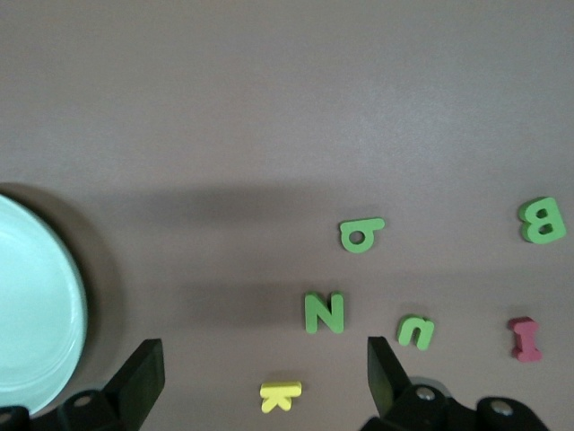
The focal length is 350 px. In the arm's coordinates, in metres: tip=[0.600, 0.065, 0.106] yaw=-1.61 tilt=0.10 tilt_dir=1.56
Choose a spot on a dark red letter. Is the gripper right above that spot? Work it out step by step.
Dark red letter: pixel (524, 338)
Going straight down, the gripper lands at: (287, 276)
Offset right in the picture ≈ 0.177 m
Offset up in the picture ≈ -0.044 m
Picture right, in the arm's axes = (cos(yaw), sin(yaw)) = (cos(-1.61), sin(-1.61)) = (-0.039, -0.999)
Picture up, in the arm's axes = (-sin(yaw), cos(yaw)) = (0.999, -0.039)
Move = offset right * picture right + offset up * picture up = 0.177 * (-0.039, -0.999) + (-0.044) * (0.999, -0.039) = (-0.051, -0.175) m
New position = tip + move = (0.600, 0.065) + (-0.051, -0.175) = (0.549, -0.110) m
Distance to move = sqrt((-0.051)^2 + (-0.175)^2) = 0.182 m
Lined up (within 0.02 m)? 0.182 >= 0.02, so no
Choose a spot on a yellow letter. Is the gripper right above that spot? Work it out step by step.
Yellow letter: pixel (281, 395)
Going straight down, the gripper lands at: (287, 276)
Offset right in the picture ≈ -0.006 m
Offset up in the picture ≈ -0.094 m
Picture right, in the arm's axes = (cos(yaw), sin(yaw)) = (cos(-1.61), sin(-1.61)) = (-0.039, -0.999)
Picture up, in the arm's axes = (-sin(yaw), cos(yaw)) = (0.999, -0.039)
Move = offset right * picture right + offset up * picture up = -0.006 * (-0.039, -0.999) + (-0.094) * (0.999, -0.039) = (-0.094, 0.010) m
New position = tip + move = (0.600, 0.065) + (-0.094, 0.010) = (0.506, 0.075) m
Distance to move = sqrt((-0.094)^2 + 0.010^2) = 0.095 m
Lined up (within 0.02 m)? 0.095 >= 0.02, so no
